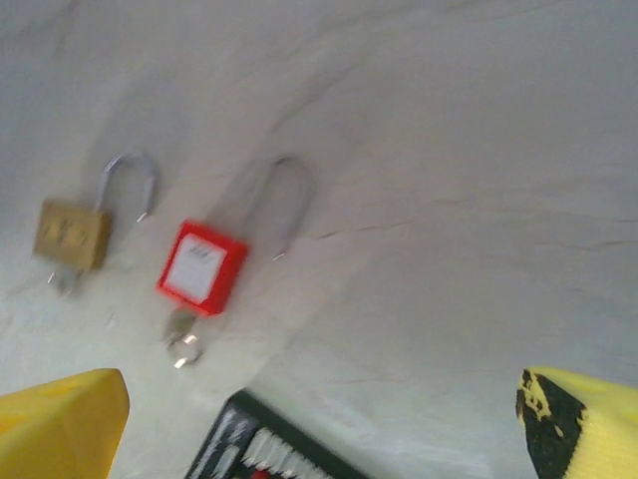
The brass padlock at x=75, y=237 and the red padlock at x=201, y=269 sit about 9.9 centimeters from each other.
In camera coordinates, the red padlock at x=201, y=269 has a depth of 22.1 centimeters.
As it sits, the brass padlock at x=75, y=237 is 1.7 centimeters tall.
